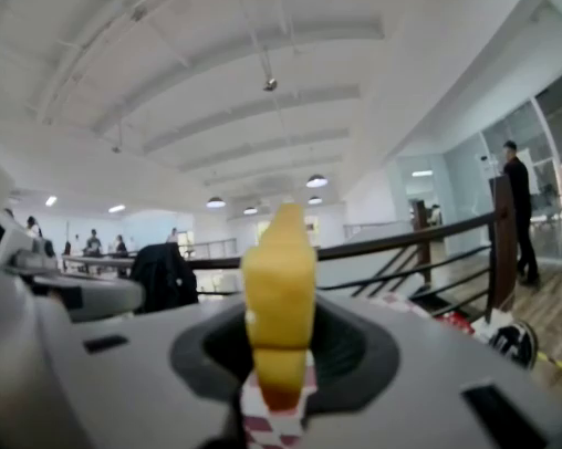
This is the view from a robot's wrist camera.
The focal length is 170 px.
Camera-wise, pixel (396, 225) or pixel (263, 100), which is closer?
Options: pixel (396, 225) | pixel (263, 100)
pixel (396, 225)
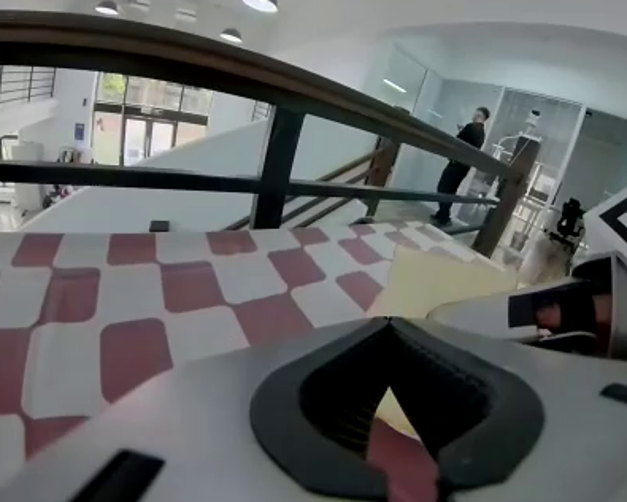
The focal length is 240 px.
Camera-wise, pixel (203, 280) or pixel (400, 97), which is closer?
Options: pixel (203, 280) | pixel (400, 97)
pixel (203, 280)
